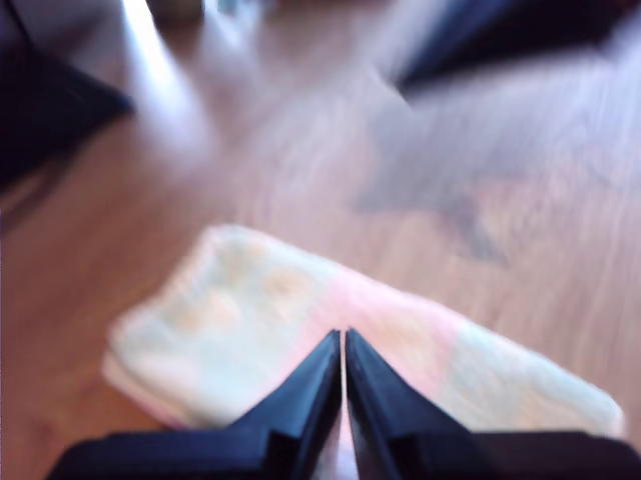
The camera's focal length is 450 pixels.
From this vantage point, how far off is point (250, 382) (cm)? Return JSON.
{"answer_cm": 24.9}
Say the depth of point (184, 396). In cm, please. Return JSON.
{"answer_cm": 24.4}
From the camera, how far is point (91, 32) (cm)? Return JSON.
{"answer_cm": 49.3}
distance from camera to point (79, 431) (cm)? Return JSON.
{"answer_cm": 23.2}
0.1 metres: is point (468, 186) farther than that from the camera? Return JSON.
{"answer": true}
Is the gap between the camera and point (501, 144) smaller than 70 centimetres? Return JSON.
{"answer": true}
